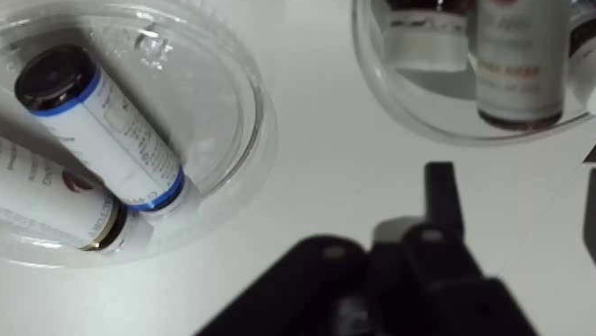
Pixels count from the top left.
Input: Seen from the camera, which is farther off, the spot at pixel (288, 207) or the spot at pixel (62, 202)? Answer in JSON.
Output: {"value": "spot at pixel (288, 207)"}
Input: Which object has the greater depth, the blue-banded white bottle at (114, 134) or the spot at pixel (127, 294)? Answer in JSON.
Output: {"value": "spot at pixel (127, 294)"}
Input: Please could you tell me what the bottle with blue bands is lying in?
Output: A clear round dish
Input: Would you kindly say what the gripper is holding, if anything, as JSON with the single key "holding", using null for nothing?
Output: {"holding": null}
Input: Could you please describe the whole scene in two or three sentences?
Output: Two clear, round, shallow dishes sit on a plain white surface, one at the left and one at the upper right. Each holds small cylindrical bottles with pale labels, and those on the left have blue or gold bands. Dark gripper parts reach in from the bottom and right edges of the view.
